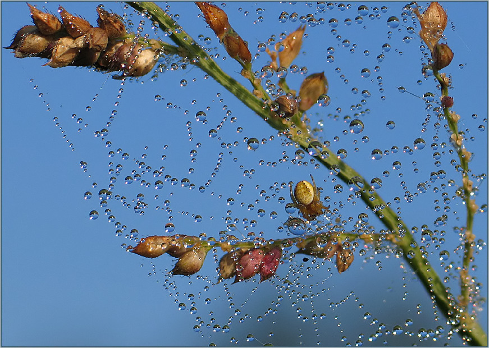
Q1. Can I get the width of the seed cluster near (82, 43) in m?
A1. 0.004 meters

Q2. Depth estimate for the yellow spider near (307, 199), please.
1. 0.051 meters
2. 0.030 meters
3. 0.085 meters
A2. 1.

